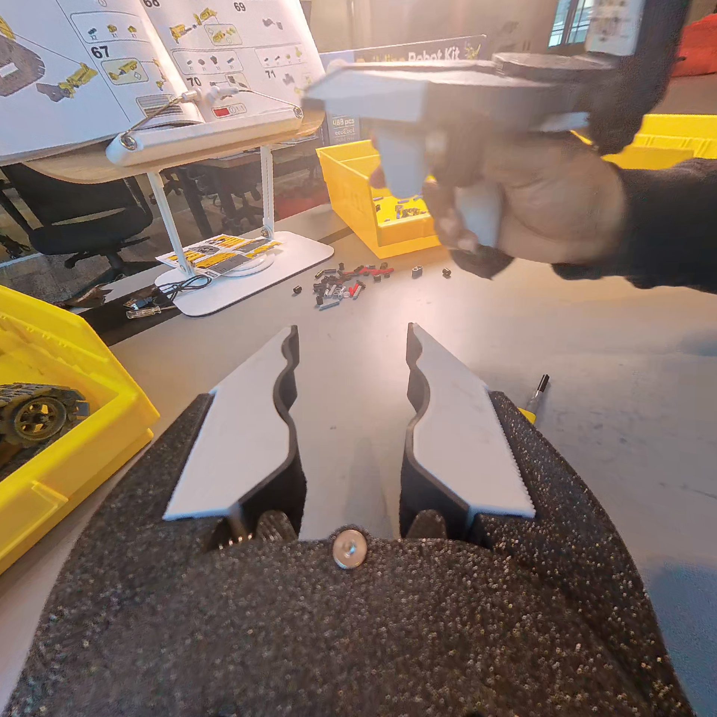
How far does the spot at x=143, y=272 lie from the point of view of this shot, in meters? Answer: about 0.463 meters
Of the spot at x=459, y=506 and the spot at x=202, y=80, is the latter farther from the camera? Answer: yes
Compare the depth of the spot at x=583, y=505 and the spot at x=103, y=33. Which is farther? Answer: the spot at x=103, y=33
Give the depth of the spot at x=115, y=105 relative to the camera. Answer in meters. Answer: about 0.246 meters
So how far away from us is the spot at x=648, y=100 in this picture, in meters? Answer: about 0.161 meters
